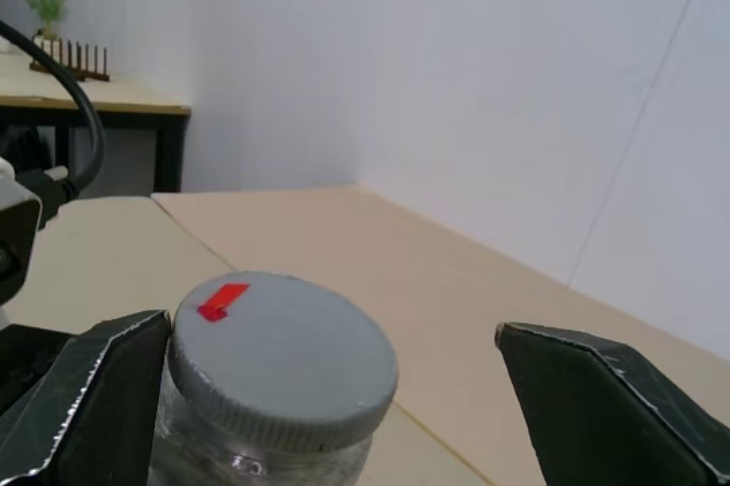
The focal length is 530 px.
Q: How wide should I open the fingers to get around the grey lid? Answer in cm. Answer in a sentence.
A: To grasp the grey lid, the gripper must open about 4.1 cm.
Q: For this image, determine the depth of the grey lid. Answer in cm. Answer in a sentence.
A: The distance between the lens and the grey lid is 9.7 cm.
